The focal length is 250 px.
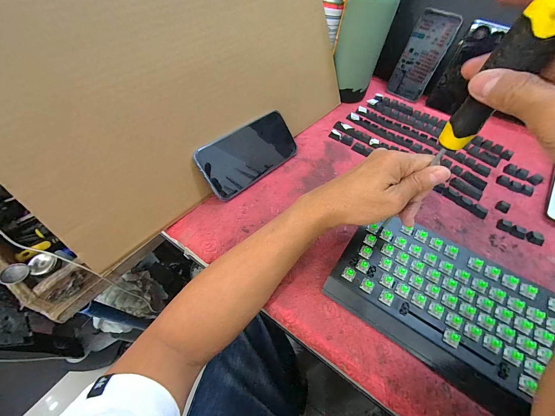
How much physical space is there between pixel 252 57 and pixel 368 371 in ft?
1.435

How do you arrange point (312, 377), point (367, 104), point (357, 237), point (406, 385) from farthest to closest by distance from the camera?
point (312, 377)
point (367, 104)
point (357, 237)
point (406, 385)

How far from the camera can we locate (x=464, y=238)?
365 mm

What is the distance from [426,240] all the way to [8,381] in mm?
1390

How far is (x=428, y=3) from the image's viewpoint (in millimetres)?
505

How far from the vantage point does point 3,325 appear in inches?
25.03

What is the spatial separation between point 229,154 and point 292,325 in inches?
9.70

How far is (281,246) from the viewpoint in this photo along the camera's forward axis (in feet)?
0.857

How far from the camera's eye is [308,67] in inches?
18.21

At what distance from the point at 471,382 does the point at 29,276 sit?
1.931 ft

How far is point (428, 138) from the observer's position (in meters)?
0.483

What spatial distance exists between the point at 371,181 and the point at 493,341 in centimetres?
21.1

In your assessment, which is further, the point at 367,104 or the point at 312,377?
the point at 312,377

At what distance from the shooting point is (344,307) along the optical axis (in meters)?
0.298

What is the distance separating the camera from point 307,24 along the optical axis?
436 mm

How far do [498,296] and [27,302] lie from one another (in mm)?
621

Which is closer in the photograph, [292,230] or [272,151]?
[292,230]

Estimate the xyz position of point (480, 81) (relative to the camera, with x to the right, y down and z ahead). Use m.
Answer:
(0.132, -0.082, 0.164)

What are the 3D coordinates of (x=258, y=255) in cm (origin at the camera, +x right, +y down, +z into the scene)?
(-2.0, 5.0, 26.5)

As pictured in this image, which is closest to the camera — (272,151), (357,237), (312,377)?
(357,237)

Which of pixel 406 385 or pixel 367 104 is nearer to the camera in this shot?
pixel 406 385

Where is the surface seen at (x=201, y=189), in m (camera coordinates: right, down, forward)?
(-0.110, -0.026, 0.369)

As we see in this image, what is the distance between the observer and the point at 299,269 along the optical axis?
0.325m
